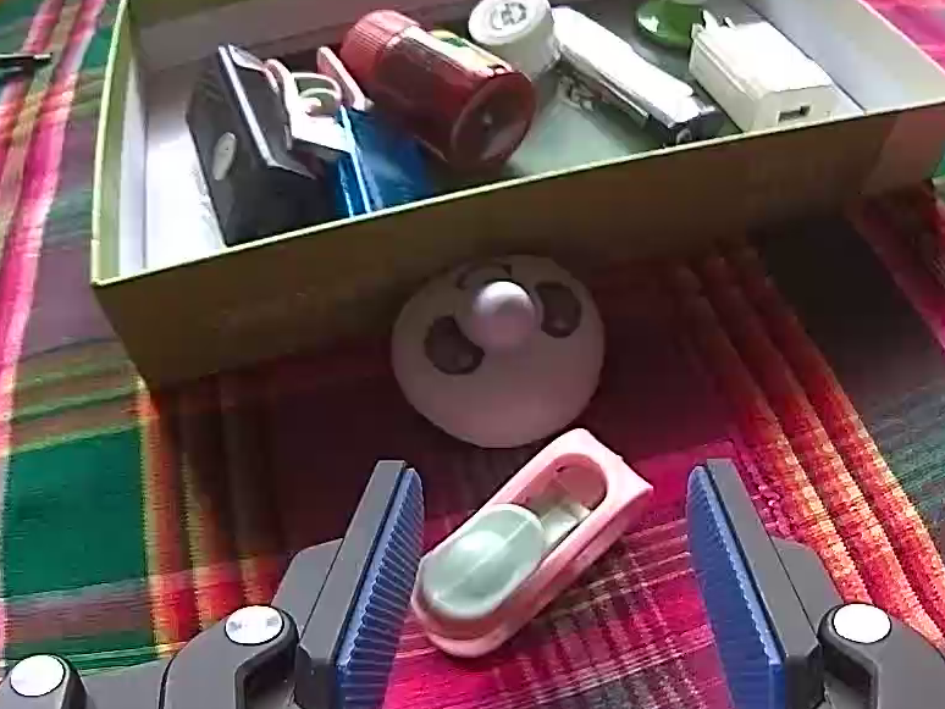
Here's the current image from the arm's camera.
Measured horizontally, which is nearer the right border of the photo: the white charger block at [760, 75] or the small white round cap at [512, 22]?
The white charger block
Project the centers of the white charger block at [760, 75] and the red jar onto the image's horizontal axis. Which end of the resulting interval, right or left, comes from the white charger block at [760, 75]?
Right
